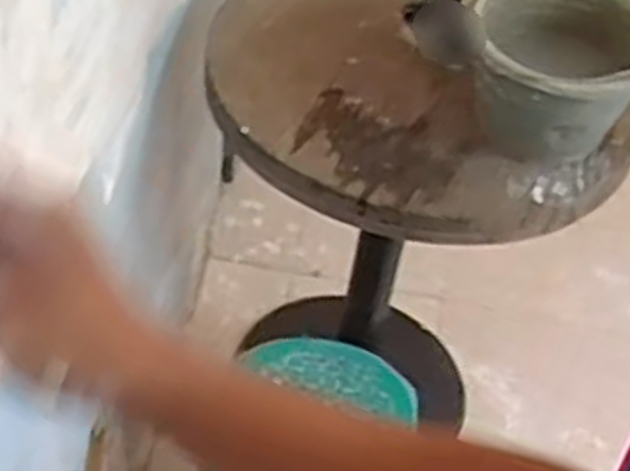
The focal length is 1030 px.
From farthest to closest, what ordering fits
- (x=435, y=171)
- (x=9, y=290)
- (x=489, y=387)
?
(x=489, y=387)
(x=435, y=171)
(x=9, y=290)

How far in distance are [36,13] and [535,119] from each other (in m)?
0.635

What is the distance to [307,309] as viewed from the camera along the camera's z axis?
2108mm

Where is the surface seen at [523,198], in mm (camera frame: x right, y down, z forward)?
(250, -45, 1252)

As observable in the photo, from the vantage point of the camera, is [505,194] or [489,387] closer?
[505,194]

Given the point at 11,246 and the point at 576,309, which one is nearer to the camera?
the point at 11,246

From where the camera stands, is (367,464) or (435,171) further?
(435,171)

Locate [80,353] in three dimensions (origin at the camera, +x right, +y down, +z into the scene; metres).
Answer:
(-0.103, 0.052, 0.453)

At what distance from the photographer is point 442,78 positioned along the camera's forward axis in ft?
4.775

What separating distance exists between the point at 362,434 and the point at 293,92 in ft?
3.608

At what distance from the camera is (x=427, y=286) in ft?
6.999

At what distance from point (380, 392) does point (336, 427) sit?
0.924 meters

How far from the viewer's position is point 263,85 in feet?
4.980

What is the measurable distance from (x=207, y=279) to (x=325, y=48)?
705 mm

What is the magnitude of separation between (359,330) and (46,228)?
5.294 ft

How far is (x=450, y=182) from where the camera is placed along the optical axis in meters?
1.223

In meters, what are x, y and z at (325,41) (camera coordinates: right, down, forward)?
(0.017, -0.303, 1.603)

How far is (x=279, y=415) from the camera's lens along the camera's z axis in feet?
1.577

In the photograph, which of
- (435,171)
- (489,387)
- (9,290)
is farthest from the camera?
(489,387)

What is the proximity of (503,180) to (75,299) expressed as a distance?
2.857 ft

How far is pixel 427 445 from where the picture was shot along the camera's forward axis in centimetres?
47.9

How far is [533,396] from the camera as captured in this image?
2044 millimetres

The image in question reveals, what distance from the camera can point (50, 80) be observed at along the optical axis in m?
0.898
